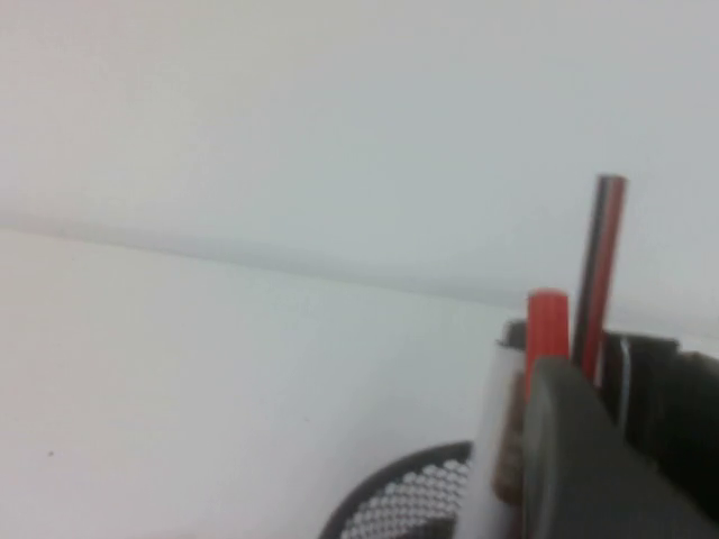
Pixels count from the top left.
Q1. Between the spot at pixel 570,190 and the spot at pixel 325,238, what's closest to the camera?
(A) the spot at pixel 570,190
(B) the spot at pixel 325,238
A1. A

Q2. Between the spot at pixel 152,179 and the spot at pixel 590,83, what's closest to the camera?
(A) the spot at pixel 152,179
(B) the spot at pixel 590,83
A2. B

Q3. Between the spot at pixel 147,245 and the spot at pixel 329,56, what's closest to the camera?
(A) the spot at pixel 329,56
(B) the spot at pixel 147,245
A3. A

